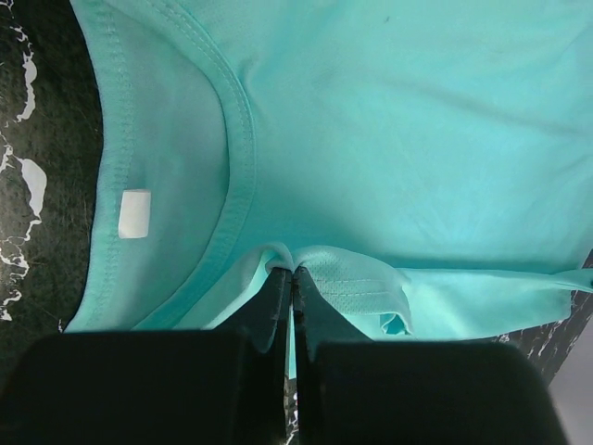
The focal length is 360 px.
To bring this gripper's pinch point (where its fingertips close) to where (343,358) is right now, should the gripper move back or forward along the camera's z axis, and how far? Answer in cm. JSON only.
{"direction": "back", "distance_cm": 11.7}

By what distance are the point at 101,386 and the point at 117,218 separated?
16.6cm

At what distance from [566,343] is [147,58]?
0.732 m

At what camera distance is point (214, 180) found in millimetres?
197

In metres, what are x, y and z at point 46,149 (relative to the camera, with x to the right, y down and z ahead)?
(-0.110, -0.033, 0.156)

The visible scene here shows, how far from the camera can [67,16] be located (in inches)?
5.53

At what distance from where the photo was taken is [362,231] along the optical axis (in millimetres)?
263

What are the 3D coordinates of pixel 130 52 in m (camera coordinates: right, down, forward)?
(-0.073, -0.075, 0.155)

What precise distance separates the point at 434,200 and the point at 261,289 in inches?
8.45

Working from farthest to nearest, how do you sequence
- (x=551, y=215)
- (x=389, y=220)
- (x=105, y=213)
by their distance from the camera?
(x=551, y=215)
(x=389, y=220)
(x=105, y=213)

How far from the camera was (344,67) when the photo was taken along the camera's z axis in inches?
7.99

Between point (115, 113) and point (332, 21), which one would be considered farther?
point (332, 21)

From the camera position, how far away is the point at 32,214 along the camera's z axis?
0.164 meters

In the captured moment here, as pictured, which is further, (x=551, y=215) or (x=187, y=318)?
(x=551, y=215)

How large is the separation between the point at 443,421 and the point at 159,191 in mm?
180

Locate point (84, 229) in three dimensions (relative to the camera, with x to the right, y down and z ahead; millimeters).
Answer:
(-105, 2, 177)

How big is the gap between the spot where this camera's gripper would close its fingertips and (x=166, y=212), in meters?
0.084

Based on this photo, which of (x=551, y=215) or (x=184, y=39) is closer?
(x=184, y=39)

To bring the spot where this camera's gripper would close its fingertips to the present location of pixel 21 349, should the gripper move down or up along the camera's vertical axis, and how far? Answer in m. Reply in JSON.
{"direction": "down", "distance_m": 0.046}

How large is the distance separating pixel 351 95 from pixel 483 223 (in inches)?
7.79

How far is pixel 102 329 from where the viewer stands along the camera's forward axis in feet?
0.660

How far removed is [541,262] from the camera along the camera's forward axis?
423mm

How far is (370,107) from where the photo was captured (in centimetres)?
22.2

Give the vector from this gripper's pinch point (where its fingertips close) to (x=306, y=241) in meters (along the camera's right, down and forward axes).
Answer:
(0.007, -0.009, 0.094)

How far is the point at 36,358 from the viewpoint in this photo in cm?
3.3

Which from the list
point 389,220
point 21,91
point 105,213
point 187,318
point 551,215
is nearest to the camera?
point 21,91
